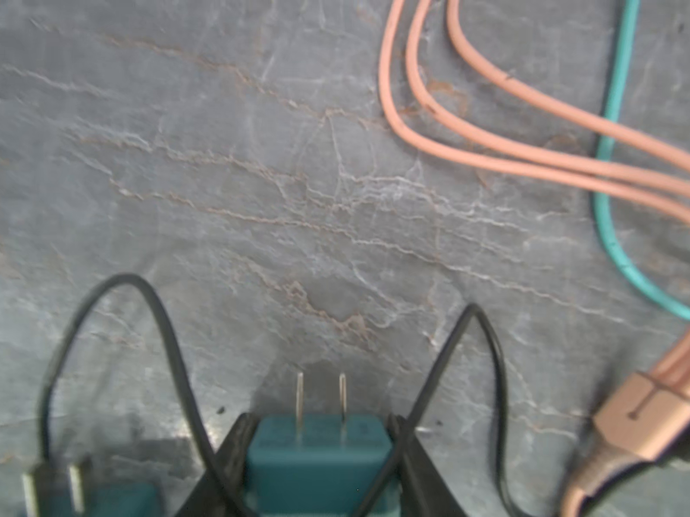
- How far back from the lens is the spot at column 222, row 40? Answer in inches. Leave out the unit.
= 4
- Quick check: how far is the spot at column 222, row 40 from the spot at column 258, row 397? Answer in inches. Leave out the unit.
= 5
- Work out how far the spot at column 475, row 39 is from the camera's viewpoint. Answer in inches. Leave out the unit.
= 4
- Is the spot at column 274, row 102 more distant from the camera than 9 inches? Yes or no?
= No.
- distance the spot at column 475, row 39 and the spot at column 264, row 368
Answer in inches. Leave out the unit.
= 5
